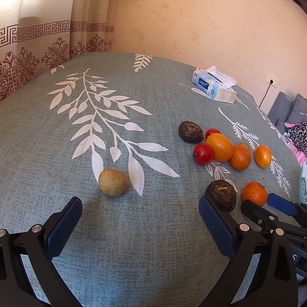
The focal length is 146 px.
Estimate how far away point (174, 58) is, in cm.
93.2
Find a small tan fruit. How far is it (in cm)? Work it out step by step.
Location: (113, 182)
Edges: (98, 182), (128, 182)
Apparent span = 128 - 98 = 30 px
Real span ≈ 2.7 cm
Depth = focal length · real span / apparent span = 146 · 2.7 / 30 = 13.1 cm
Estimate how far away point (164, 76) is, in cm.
38.3
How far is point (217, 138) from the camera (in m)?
0.18
